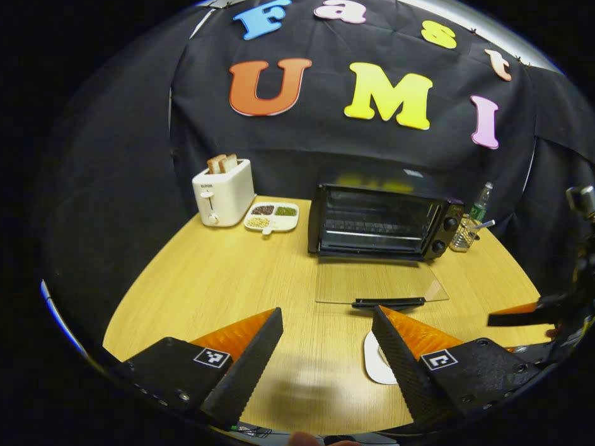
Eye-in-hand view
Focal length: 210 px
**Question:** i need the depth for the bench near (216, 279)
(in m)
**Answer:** 0.377 m

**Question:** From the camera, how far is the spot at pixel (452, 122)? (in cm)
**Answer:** 51.5 cm

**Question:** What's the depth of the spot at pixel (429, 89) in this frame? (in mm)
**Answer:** 478 mm

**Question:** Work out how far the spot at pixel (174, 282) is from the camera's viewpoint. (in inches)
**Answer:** 14.0 in

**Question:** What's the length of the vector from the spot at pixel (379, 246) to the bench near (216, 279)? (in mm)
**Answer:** 359 mm

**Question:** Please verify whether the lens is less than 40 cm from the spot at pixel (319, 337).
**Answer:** Yes

